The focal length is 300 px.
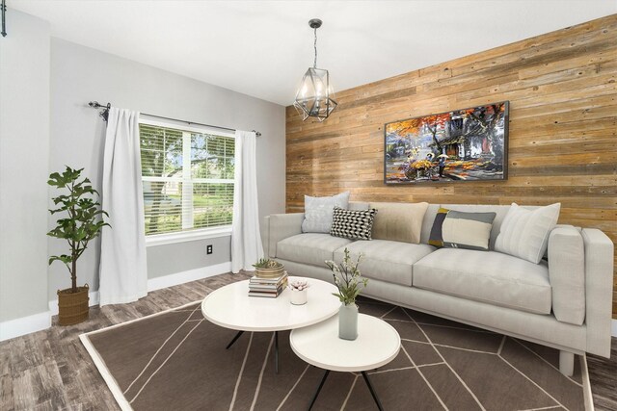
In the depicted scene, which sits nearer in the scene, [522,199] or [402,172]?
[522,199]

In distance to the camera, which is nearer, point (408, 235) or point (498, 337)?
point (498, 337)

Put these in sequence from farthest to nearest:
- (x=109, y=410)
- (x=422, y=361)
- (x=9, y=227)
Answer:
(x=9, y=227) > (x=422, y=361) > (x=109, y=410)

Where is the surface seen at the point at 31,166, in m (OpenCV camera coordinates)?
(-2.20, -0.31, 2.37)

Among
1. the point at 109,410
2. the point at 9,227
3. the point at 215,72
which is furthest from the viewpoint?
the point at 215,72

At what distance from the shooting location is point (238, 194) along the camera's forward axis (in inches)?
159

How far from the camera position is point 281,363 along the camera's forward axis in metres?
1.84

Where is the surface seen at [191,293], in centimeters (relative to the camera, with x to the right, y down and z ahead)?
(-126, 94, 320)

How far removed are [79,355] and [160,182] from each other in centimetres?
193

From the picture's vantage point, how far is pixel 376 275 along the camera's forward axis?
2525 millimetres

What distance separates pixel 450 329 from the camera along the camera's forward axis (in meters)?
2.30

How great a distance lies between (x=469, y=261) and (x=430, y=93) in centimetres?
197

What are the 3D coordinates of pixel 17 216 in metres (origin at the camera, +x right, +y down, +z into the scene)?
(-2.25, 0.08, 2.31)

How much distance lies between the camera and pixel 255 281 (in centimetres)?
202

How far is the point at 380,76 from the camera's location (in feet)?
11.7

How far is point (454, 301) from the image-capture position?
2.13 m

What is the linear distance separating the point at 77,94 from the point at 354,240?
2996mm

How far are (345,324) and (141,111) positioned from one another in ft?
10.0

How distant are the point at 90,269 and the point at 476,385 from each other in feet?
10.8

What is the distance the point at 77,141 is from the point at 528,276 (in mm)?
3786

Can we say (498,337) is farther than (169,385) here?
Yes

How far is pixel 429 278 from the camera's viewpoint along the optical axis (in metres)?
2.22

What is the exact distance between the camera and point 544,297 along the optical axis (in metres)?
1.77
